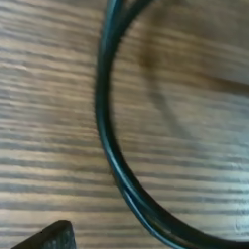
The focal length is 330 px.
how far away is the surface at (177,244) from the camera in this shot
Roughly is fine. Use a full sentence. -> From where the picture was taken, the surface at (177,244) is about 136 millimetres away.
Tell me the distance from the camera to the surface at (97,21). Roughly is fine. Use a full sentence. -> The range from the camera to the surface at (97,21) is 98 millimetres.
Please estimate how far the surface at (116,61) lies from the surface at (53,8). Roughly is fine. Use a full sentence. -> The 3D distance between the surface at (116,61) and the surface at (53,8) comes to 22 millimetres.
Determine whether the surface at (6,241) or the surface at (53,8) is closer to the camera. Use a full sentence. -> Between the surface at (6,241) and the surface at (53,8), the one closer to the camera is the surface at (53,8).
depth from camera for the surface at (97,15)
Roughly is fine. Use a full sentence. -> From the viewpoint of this photo, the surface at (97,15) is 97 millimetres away.
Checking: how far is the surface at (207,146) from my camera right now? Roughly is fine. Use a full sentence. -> The photo places the surface at (207,146) at a depth of 119 millimetres.
